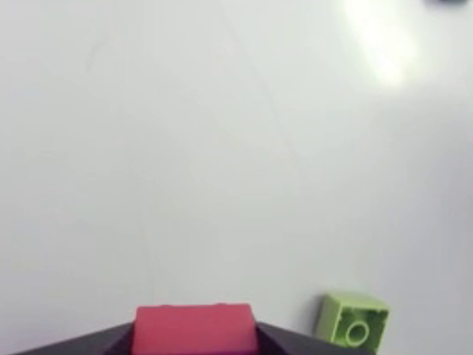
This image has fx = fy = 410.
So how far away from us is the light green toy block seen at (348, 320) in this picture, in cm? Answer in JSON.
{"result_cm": 19.2}
